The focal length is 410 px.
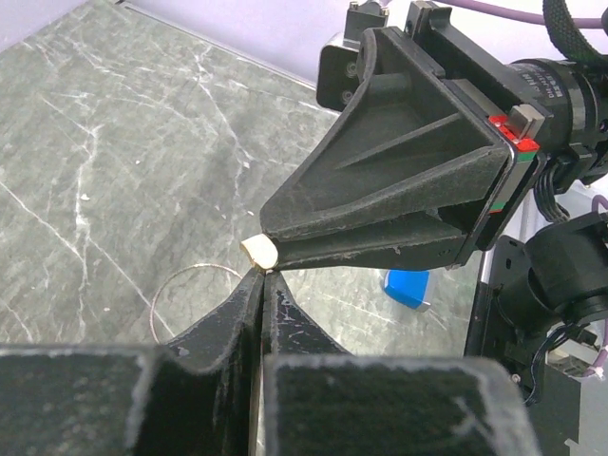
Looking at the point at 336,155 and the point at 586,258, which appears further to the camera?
the point at 586,258

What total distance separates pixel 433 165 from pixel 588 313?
31.5 centimetres

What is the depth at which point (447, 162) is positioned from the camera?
135mm

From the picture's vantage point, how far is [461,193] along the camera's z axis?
14.2cm

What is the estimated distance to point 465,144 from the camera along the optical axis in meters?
0.14

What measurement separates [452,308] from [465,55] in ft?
1.18

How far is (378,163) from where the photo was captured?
5.84 inches

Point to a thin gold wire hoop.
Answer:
(195, 270)

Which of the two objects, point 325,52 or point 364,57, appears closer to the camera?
point 364,57

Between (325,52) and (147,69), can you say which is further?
(147,69)

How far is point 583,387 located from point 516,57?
41.1cm

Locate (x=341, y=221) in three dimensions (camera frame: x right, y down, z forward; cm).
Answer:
(1.2, -0.2, 13.5)

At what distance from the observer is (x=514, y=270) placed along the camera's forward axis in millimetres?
505

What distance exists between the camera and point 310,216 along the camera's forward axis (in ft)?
0.44

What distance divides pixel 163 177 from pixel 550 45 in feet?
1.68

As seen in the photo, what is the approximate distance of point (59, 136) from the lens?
490 millimetres

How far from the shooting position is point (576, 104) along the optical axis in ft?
0.57

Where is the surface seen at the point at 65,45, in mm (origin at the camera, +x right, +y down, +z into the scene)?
(-351, -269, 582)
